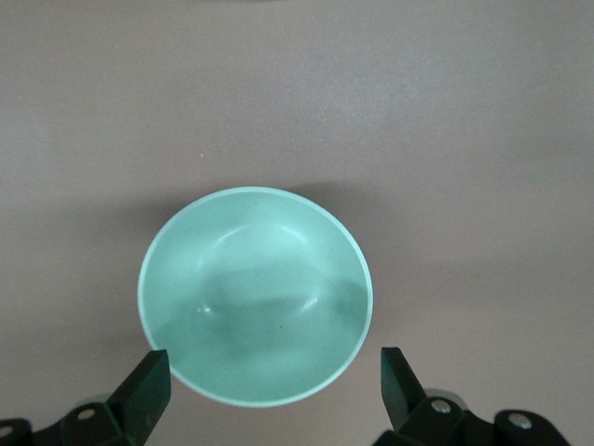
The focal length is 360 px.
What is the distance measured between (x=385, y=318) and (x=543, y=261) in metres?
0.118

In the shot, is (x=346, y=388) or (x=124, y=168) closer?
(x=124, y=168)

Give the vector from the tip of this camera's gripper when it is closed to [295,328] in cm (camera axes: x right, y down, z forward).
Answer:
(0.8, 1.2, 8.3)

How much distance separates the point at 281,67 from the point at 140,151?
0.107 m

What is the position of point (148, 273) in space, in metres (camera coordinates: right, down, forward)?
(-0.088, 0.028, 0.207)

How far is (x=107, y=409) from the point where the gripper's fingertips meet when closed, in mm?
74

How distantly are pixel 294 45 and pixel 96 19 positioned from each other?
0.406 feet

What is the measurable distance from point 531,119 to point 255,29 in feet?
0.614

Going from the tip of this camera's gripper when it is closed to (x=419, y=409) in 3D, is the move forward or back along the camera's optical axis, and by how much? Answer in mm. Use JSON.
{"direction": "back", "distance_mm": 60}

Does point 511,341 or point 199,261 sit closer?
point 199,261

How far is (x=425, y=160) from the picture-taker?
23.8cm

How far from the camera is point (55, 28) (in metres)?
0.221

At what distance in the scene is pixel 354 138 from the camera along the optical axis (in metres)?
0.235

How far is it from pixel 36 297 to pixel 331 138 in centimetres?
23.6

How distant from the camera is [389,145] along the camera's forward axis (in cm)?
23.6

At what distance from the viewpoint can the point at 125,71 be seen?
226 millimetres

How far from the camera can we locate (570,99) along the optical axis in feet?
0.758

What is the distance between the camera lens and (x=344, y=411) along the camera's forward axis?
0.272 m

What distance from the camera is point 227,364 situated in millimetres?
238

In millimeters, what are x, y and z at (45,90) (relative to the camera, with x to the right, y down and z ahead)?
(-163, -86, 228)

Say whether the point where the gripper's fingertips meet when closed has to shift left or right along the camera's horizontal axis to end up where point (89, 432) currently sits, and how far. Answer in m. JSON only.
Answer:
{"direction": "left", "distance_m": 0.046}

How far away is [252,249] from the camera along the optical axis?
0.243 metres

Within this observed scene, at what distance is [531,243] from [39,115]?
342 mm

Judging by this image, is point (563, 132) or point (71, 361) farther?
point (71, 361)

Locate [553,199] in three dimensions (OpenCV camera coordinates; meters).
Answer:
(0.174, -0.017, 0.243)
